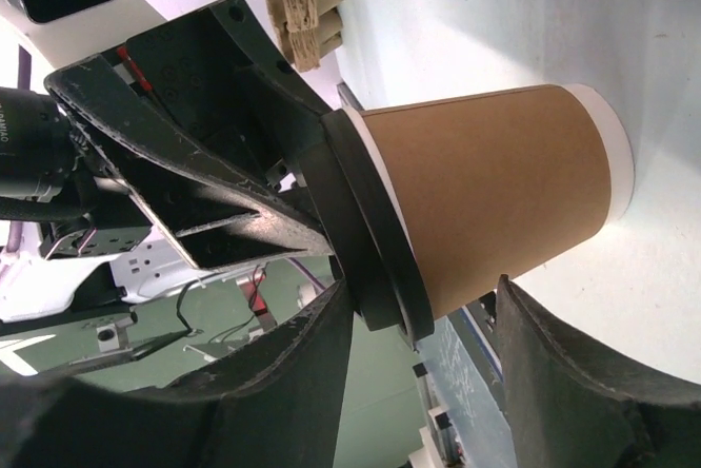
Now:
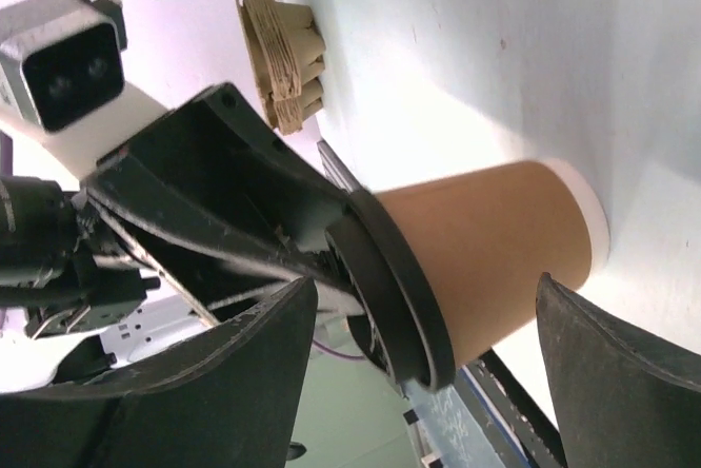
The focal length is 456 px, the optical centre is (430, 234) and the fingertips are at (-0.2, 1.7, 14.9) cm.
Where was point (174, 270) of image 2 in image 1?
[142, 189]
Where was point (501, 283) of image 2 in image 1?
[502, 220]
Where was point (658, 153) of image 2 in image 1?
out of view
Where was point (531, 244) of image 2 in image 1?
[539, 178]
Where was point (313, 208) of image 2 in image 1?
[307, 133]
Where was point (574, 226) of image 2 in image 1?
[593, 159]
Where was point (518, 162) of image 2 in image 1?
[535, 87]
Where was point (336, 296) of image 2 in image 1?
[304, 233]
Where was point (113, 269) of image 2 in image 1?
[114, 191]
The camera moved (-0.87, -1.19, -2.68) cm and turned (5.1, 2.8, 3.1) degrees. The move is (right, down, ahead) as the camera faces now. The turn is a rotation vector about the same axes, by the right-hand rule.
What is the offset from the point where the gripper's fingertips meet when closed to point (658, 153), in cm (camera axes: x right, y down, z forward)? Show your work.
Match in image 1: out of view, so can't triangulate
Depth by eye ≈ 15.3 cm
Right of the camera = (x - centre x) * depth / focal length = (658 - 430) * 15.3 / 456 = 7.7 cm
Down from the camera = (y - centre y) * depth / focal length = (153 - 234) * 15.3 / 456 = -2.7 cm
Offset = (right, down, depth) - fingertips = (7.7, -2.7, 15.3) - (-0.2, 1.7, 14.9) = (7.9, -4.4, 0.4) cm
If I closed now, would that point be between the fingertips? no
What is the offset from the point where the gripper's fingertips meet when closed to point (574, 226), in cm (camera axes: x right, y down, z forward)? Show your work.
Match in image 1: (593, 159)
Lens distortion: small
Without the rotation = (593, 159) rotated by (-5.1, -2.8, -3.1) degrees = (564, 193)
Shift in y = 193 - 226 = -33 px
Pixels from centre = 193 - 234 = -41 px
Depth = (focal length * move down - pixels from centre * move ahead) / shift = (456 * (-1.19) - (-41) * (-2.68)) / (-33) = (-542.64 - 109.88) / (-33) = -652.52 / (-33) = 19.8 cm
Right of the camera = (x - centre x) * depth / focal length = (574 - 430) * 19.8 / 456 = 6.3 cm
Down from the camera = (y - centre y) * depth / focal length = (226 - 234) * 19.8 / 456 = -0.3 cm
Offset = (right, down, depth) - fingertips = (6.3, -0.3, 19.8) - (-0.2, 1.7, 14.9) = (6.5, -2.0, 4.9) cm
If I closed now, would that point be between the fingertips? no
